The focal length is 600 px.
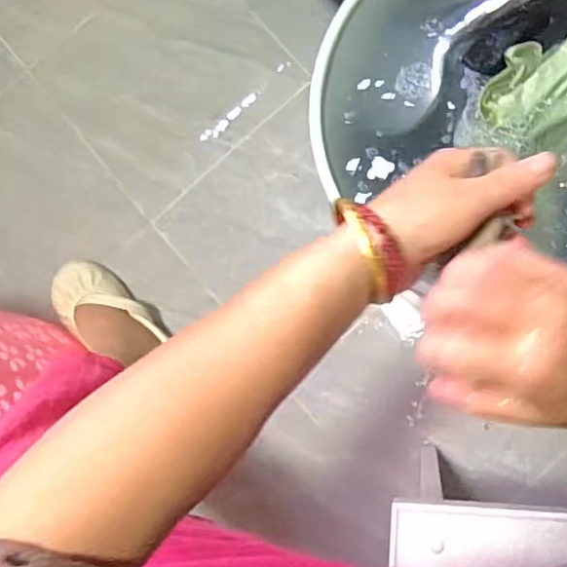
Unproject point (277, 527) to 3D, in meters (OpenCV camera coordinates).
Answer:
(0.005, 0.319, 0.833)

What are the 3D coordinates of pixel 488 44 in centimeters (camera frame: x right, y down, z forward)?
(17.1, -19.9, 45.8)

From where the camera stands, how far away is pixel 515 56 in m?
0.45

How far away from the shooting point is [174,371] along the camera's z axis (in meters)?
0.29

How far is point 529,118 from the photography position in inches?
17.56

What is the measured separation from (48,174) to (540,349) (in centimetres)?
89.8

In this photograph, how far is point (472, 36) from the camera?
464 millimetres

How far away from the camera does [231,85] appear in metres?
0.91

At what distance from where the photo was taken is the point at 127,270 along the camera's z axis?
3.053 feet

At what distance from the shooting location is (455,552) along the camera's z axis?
0.51m

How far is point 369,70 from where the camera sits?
0.49 m

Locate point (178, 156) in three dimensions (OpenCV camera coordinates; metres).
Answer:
(-0.136, -0.188, 0.919)

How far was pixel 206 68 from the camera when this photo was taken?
3.013 ft

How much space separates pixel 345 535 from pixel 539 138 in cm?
59.1

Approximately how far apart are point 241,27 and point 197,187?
25.1 cm
